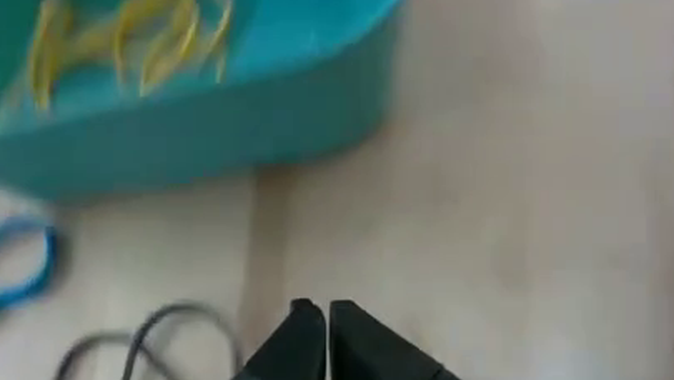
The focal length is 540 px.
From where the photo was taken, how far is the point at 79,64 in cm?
19.7

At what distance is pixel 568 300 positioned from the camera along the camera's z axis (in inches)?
5.75

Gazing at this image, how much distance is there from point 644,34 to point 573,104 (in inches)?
1.29

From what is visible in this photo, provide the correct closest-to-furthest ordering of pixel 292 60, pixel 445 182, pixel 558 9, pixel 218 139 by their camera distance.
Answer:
pixel 292 60 < pixel 218 139 < pixel 445 182 < pixel 558 9

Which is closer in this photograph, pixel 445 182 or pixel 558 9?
pixel 445 182

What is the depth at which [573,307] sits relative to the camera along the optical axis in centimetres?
14.5

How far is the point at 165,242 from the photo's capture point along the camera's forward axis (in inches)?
6.55

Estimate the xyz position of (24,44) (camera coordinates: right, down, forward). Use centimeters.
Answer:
(-11.8, -5.5, 19.4)

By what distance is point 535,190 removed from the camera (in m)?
0.16

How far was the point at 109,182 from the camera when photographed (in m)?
0.16

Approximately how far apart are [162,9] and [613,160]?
15.8 centimetres

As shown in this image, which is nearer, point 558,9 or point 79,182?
point 79,182

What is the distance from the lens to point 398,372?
0.07 meters

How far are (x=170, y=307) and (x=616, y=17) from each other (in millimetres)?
165

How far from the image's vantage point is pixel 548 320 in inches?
5.69

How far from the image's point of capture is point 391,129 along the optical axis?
175 mm

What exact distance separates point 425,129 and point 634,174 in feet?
0.19

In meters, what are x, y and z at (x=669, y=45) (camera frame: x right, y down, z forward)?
(0.098, -0.042, 0.175)

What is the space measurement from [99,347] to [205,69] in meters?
0.10

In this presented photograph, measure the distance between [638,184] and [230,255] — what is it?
117mm

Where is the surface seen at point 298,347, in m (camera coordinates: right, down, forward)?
(-0.006, 0.024, 0.081)

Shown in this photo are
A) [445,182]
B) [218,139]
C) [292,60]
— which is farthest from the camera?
[445,182]
